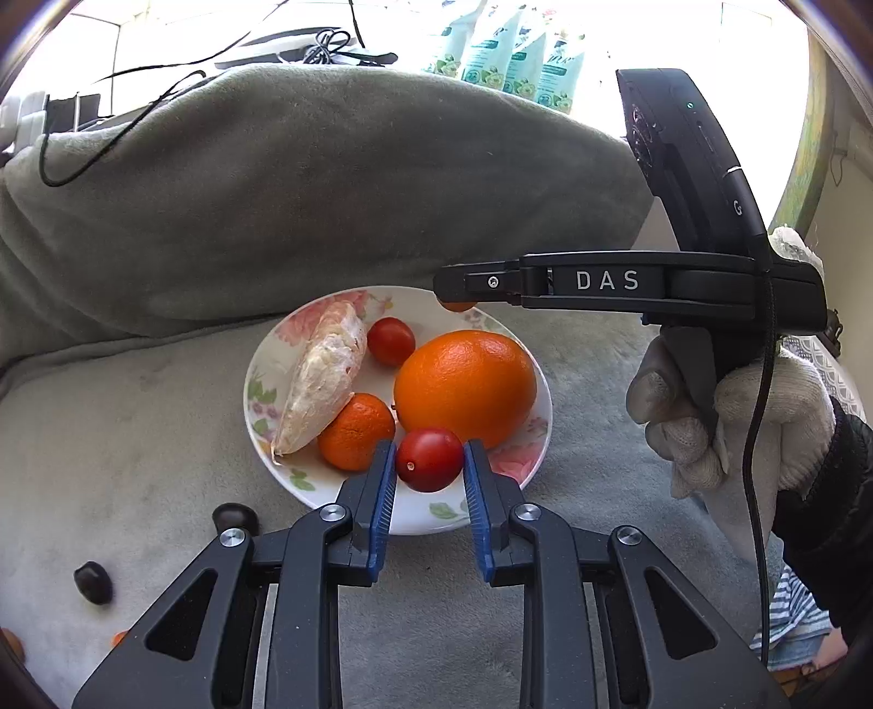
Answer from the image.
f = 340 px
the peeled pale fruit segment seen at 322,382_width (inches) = 1
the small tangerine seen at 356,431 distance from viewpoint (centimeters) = 15
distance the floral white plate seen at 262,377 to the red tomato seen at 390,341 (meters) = 0.08
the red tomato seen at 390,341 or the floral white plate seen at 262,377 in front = floral white plate
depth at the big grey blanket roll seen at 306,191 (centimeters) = 19
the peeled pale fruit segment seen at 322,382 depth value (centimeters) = 14
